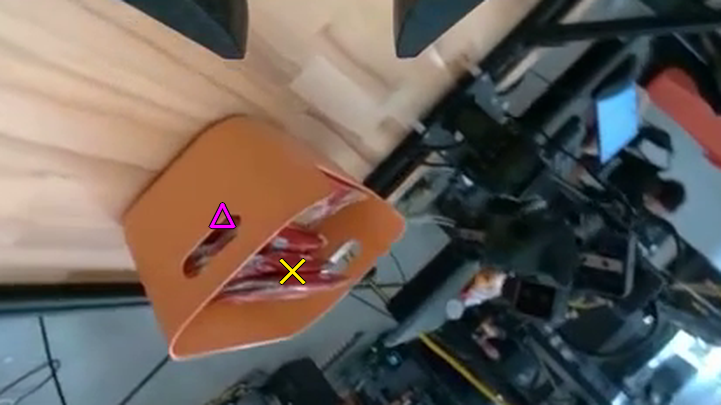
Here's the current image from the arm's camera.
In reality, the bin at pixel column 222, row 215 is 172 millimeters wide.
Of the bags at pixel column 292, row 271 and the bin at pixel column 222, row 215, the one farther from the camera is the bags.
